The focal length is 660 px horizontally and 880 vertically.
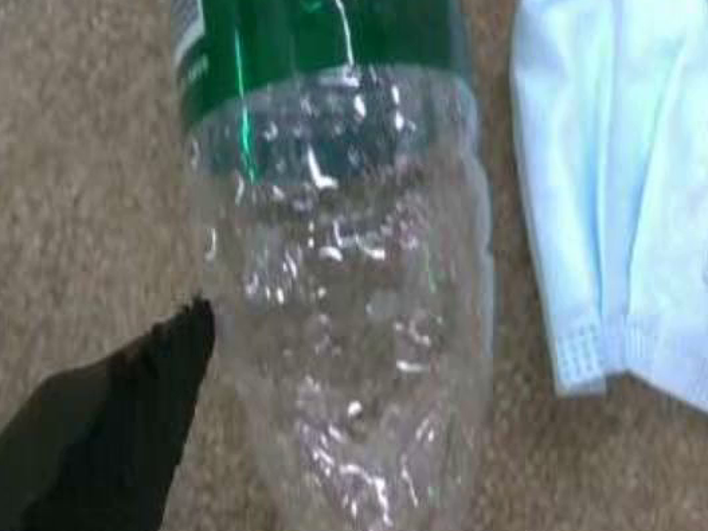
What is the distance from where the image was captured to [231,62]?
0.361ft

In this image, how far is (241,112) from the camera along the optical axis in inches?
4.32

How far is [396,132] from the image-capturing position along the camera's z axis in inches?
4.30

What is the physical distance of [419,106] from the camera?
0.110 m

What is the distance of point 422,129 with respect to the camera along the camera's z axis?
0.111 meters
